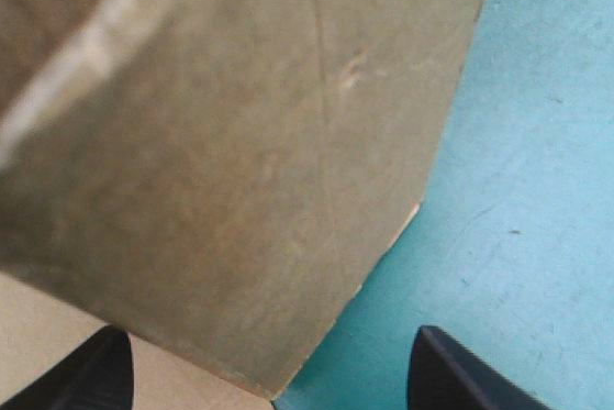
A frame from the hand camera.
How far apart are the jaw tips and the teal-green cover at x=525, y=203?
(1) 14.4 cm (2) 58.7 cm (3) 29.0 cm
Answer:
1
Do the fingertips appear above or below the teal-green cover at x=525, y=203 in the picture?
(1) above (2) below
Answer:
2
